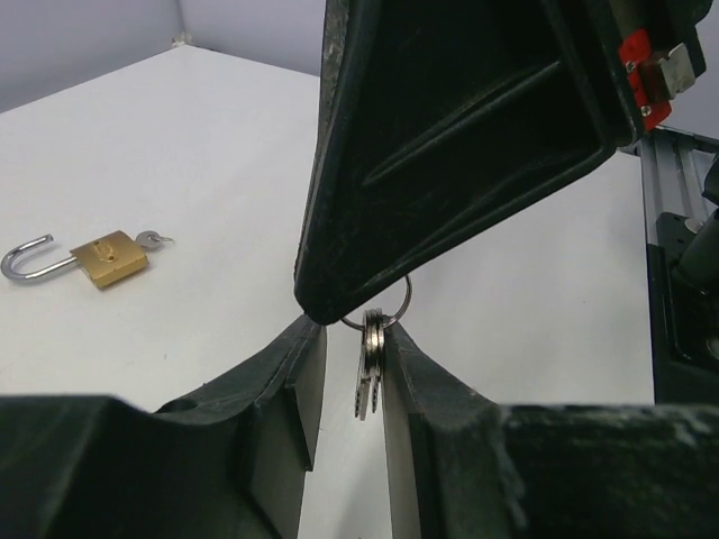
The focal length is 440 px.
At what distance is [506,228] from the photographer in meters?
0.41

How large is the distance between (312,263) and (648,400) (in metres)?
0.29

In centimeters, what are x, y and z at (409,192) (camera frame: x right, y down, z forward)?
(1.0, -1.9, 10.1)

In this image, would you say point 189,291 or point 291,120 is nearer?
point 189,291

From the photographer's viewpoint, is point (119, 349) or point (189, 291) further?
point (189, 291)

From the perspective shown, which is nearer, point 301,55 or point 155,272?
point 155,272

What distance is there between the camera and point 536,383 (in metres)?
0.29

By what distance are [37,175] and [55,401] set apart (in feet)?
1.61

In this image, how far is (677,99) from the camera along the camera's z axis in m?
0.54

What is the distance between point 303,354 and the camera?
11.0 centimetres

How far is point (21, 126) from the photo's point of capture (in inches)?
18.89

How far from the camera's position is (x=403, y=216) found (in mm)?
103

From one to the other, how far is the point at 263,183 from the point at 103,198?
145 mm

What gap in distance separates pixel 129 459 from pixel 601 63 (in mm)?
100

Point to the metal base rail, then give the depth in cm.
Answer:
[671, 180], 50.7 cm

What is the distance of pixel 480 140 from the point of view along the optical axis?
0.10m

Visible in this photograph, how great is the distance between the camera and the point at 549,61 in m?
0.09

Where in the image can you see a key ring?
(402,308)

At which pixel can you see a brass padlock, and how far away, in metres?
(108, 257), 0.324 metres

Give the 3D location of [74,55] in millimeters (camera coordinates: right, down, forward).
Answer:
(-405, -305, 607)
